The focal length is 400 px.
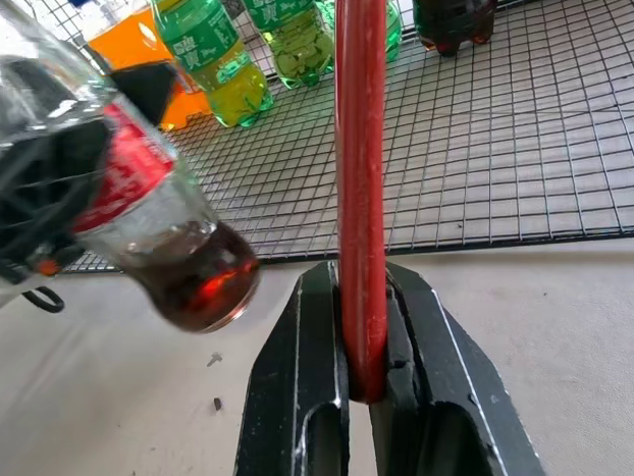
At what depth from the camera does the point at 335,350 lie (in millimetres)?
65

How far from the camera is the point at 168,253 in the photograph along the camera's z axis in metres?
0.172

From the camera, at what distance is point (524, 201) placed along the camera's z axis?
0.205 m

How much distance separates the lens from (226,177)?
347mm

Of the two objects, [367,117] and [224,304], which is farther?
[224,304]

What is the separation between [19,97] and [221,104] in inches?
10.50

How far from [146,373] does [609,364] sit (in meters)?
0.231

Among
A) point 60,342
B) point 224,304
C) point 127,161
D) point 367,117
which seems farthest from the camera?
point 60,342

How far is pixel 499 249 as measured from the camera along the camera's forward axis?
0.194 meters

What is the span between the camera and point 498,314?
0.572ft

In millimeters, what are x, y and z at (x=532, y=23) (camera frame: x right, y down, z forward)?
(167, -166, 309)

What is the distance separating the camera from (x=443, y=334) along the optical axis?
0.068 meters

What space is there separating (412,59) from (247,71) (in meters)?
0.147

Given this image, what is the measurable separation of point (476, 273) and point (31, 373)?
0.310 metres

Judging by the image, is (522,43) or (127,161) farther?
(522,43)

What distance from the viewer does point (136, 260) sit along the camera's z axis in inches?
6.58

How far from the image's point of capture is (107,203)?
14.4 centimetres

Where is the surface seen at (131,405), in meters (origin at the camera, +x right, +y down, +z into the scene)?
(-0.106, 0.096, 0.227)

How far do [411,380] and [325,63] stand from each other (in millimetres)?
361

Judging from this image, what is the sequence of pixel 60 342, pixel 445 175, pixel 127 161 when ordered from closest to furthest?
pixel 127 161 → pixel 445 175 → pixel 60 342

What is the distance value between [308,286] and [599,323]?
0.137 metres

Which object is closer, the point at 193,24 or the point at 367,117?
the point at 367,117

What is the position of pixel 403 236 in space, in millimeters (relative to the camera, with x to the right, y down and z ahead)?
(47, -1, 222)
